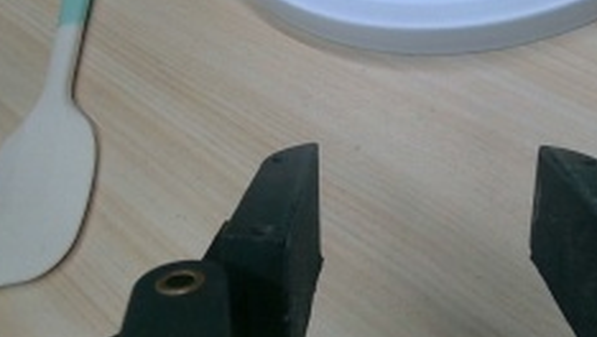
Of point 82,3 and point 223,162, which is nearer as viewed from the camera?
point 223,162

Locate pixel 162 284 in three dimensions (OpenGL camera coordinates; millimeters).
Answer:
(-16, -14, -71)

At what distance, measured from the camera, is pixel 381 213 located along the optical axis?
6.32 inches

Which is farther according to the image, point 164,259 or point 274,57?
point 274,57

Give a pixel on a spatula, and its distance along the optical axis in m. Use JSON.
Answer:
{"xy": [52, 116], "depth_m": 0.217}

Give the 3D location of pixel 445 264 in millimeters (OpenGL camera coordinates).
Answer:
(40, -26, -148)

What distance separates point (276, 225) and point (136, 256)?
11.6 centimetres

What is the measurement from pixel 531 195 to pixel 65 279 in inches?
5.68

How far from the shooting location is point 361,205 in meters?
0.164

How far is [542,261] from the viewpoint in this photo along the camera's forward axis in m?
0.095

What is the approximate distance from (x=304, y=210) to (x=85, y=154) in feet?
0.458

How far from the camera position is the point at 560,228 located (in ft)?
0.282

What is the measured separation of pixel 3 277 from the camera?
0.625ft

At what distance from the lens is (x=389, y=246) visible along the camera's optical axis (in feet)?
0.510

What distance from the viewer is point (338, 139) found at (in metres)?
0.177

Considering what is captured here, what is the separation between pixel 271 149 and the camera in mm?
183

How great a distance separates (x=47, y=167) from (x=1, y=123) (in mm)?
37

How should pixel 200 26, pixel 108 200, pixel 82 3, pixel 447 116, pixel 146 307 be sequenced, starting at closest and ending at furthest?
1. pixel 146 307
2. pixel 447 116
3. pixel 108 200
4. pixel 200 26
5. pixel 82 3
